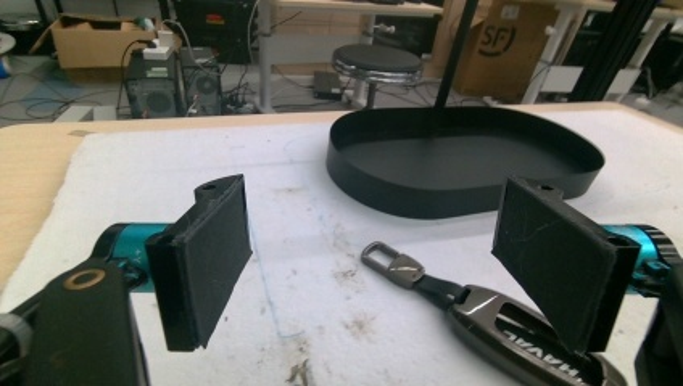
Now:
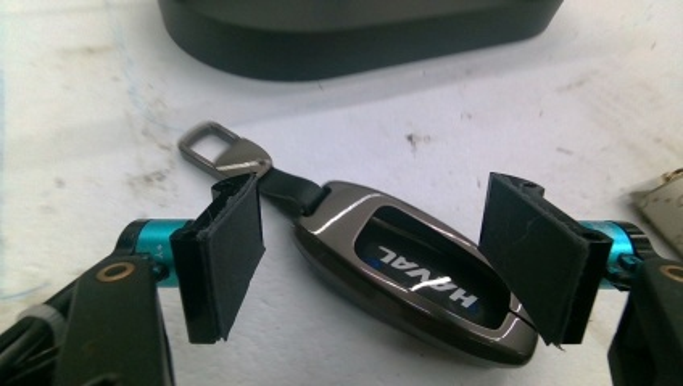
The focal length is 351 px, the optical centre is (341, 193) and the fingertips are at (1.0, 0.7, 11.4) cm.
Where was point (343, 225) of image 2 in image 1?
[484, 312]
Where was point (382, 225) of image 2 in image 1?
[503, 319]
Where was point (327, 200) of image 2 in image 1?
[471, 295]
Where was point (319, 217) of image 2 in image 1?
[468, 305]
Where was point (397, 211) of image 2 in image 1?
[514, 307]
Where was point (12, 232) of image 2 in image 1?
[275, 299]
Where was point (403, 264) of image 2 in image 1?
[523, 343]
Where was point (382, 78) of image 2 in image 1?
[478, 219]
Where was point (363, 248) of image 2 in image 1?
[498, 328]
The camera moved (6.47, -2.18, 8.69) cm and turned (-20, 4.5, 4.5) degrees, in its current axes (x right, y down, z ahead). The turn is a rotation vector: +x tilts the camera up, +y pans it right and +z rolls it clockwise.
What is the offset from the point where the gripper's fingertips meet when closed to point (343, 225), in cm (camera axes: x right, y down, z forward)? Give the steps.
Match in image 1: (484, 312)
Lens distortion: small
Without the rotation = (484, 312) rotated by (20, -4.5, -4.5) degrees = (450, 174)
Disparity in x = 450 − 343 = 107 px
Pixels from centre = 450 − 341 = 109 px
Depth = (focal length × move right − pixels from centre × move ahead) ÷ disparity = (351 × 6.47 − 109 × 8.69) ÷ 107 = (2270.97 − 947.21) ÷ 107 = 1323.76 ÷ 107 = 12.4 cm
Right of the camera = (x − centre x) × depth ÷ focal length = (343 − 341) × 12.4 ÷ 351 = 0.1 cm
Down from the camera = (y − centre y) × depth ÷ focal length = (225 − 193) × 12.4 ÷ 351 = 1.1 cm
From the fingertips = (right, down, depth) − fingertips = (0.1, 1.1, 12.4) − (1.0, 0.7, 11.4) = (-0.9, 0.4, 1.0) cm
Is that point where the fingertips would close? maybe
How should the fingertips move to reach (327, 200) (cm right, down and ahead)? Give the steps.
Match in image 1: (471, 295)
Lens distortion: small
Without the rotation = (471, 295) rotated by (20, -4.5, -4.5) degrees = (439, 160)
Disparity in x = 439 − 327 = 112 px
Pixels from centre = 439 − 341 = 98 px
Depth = (focal length × move right − pixels from centre × move ahead) ÷ disparity = (351 × 6.47 − 98 × 8.69) ÷ 112 = (2270.97 − 851.62) ÷ 112 = 1419.35 ÷ 112 = 12.7 cm
Right of the camera = (x − centre x) × depth ÷ focal length = (327 − 341) × 12.7 ÷ 351 = -0.5 cm
Down from the camera = (y − centre y) × depth ÷ focal length = (200 − 193) × 12.7 ÷ 351 = 0.3 cm
From the fingertips = (right, down, depth) − fingertips = (-0.5, 0.3, 12.7) − (1.0, 0.7, 11.4) = (-1.5, -0.4, 1.3) cm
Is that point where the fingertips would close? maybe
